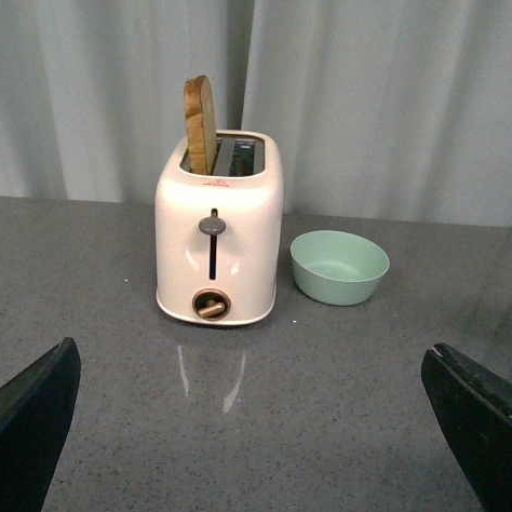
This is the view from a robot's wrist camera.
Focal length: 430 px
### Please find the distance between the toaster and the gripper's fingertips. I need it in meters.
0.286 meters

